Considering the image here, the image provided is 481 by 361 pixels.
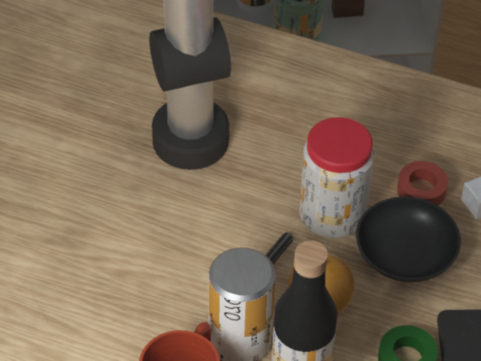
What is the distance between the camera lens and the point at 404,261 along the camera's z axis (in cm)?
170.9

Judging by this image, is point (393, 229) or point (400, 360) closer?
point (400, 360)

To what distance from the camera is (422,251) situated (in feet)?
5.63

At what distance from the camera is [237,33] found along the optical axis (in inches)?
76.11

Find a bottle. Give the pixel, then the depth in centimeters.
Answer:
(306,310), 146.4 centimeters

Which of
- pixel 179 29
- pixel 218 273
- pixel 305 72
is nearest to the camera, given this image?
pixel 218 273

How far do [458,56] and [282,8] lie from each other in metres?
0.69

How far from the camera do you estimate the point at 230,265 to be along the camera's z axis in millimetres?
1554

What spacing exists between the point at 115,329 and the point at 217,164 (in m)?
0.25

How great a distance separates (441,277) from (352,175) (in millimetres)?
157

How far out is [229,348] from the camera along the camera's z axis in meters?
1.60

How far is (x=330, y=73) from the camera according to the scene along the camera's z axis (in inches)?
74.52

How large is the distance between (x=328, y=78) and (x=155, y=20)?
0.759 ft

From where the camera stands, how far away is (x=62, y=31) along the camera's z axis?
75.96 inches

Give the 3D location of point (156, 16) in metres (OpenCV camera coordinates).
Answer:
(-0.104, -0.203, 1.949)

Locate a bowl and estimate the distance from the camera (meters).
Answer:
[408, 239], 1.728 meters

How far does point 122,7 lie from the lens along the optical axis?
195.9 cm

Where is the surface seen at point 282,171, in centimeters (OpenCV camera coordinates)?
(4.9, -1.1, 179.3)

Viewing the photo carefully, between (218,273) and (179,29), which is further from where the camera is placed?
(179,29)
